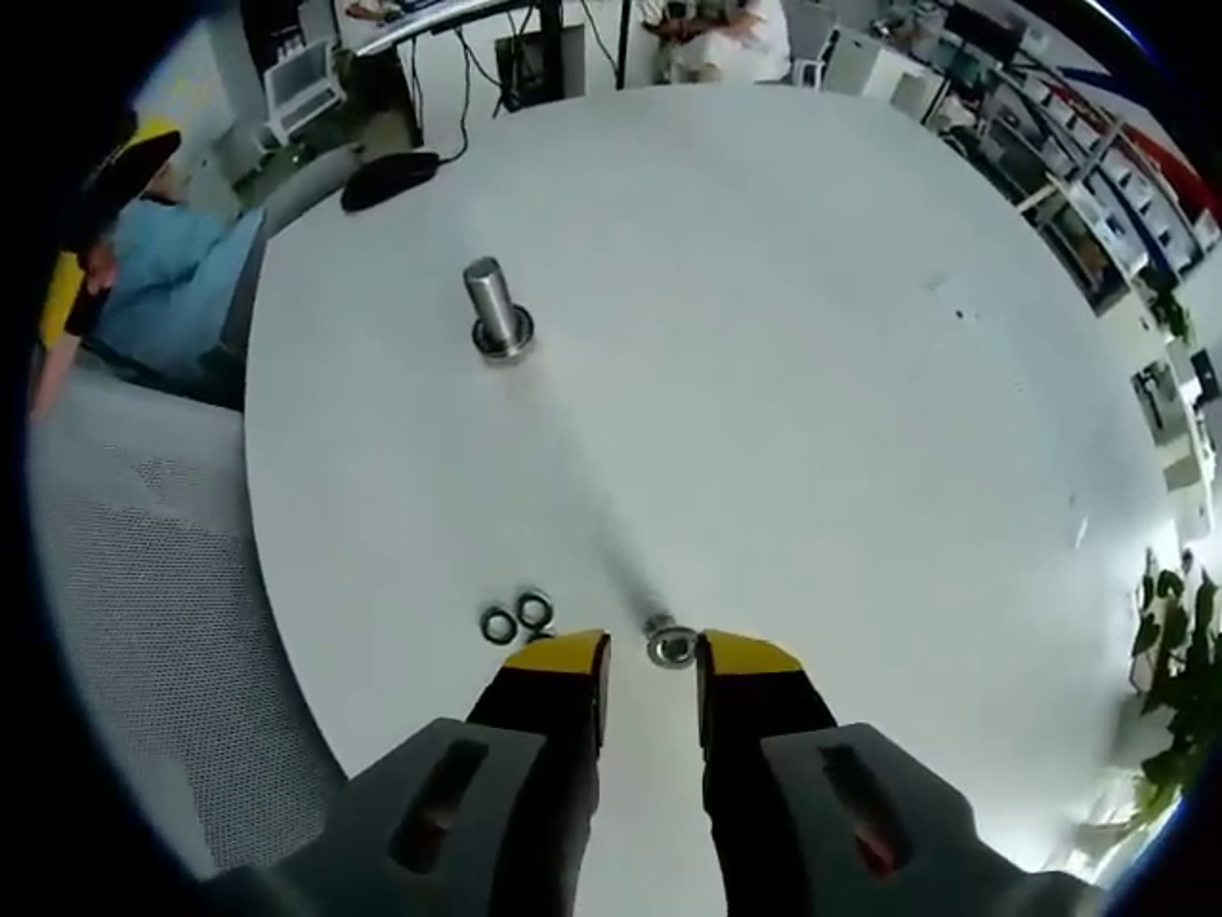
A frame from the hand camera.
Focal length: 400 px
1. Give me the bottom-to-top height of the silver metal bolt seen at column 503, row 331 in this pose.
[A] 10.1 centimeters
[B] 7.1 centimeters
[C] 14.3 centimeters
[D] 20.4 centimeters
B
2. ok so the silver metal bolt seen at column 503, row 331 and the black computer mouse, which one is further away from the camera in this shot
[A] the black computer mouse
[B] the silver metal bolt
A
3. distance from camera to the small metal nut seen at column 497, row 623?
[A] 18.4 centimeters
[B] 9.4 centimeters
A
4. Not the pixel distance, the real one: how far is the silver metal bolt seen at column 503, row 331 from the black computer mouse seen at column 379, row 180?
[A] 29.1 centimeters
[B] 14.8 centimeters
A
